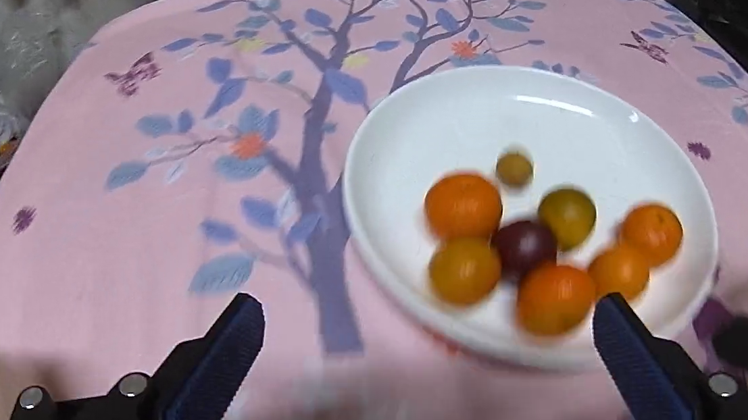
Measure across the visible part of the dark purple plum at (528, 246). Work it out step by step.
Real span ≈ 3.1 cm
Edges: (499, 257), (553, 237)
Apparent span = sqrt((553 - 499)^2 + (257 - 237)^2) = 58 px
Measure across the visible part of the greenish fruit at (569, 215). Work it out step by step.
Real span ≈ 3.6 cm
Edges: (554, 190), (585, 241)
Apparent span = sqrt((585 - 554)^2 + (241 - 190)^2) = 60 px
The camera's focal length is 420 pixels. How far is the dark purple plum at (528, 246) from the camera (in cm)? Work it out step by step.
Distance = focal length * real span / apparent span = 420 * 3.1 / 58 = 22.4 cm
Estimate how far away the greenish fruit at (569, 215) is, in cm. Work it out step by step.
Distance = focal length * real span / apparent span = 420 * 3.6 / 60 = 25.2 cm
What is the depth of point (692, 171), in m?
0.27
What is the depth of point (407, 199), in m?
0.27
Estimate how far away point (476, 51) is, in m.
0.40
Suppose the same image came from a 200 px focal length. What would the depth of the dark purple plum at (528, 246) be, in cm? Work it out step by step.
Distance = focal length * real span / apparent span = 200 * 3.1 / 58 = 10.7 cm
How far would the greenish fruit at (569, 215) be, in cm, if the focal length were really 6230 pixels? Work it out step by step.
Distance = focal length * real span / apparent span = 6230 * 3.6 / 60 = 373.8 cm
